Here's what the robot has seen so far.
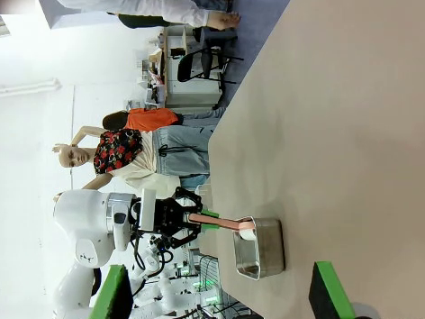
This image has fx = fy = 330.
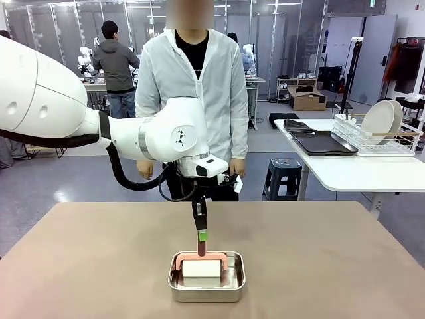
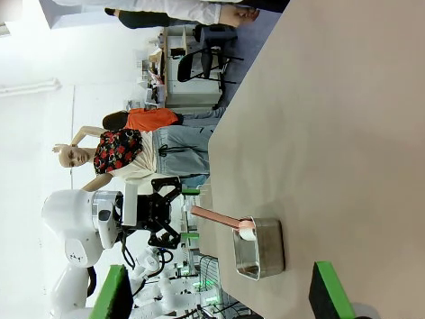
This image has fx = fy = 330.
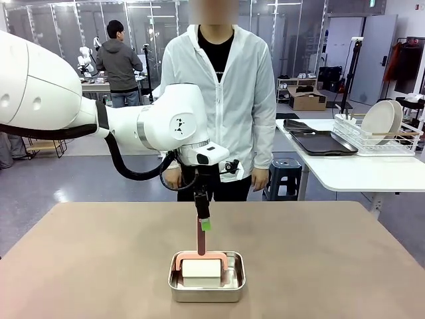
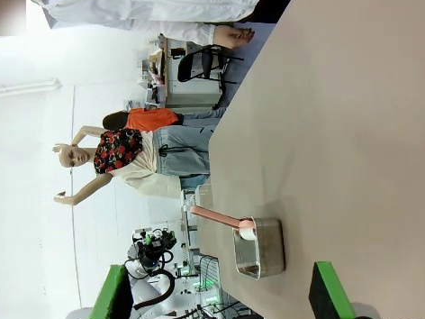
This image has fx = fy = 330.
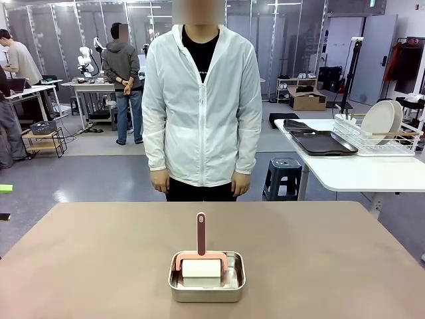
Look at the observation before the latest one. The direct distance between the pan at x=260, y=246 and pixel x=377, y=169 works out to 0.3 meters.
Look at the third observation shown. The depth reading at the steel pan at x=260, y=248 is 0.6 meters.
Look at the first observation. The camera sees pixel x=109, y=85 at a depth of 5.0 meters.
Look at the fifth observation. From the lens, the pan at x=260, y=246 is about 0.6 meters away.
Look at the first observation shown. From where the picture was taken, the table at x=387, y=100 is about 0.3 meters away.
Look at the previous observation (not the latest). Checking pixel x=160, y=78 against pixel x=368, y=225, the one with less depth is pixel x=368, y=225.
